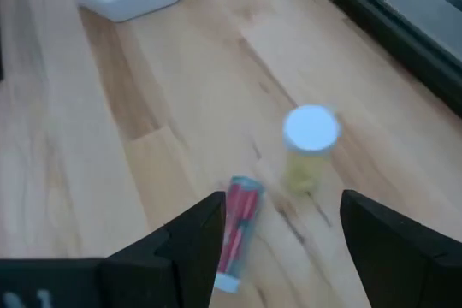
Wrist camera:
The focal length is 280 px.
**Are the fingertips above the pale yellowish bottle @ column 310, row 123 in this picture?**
no

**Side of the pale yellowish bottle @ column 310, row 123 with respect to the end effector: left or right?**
right

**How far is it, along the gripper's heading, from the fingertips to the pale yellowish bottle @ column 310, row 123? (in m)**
approximately 0.033 m

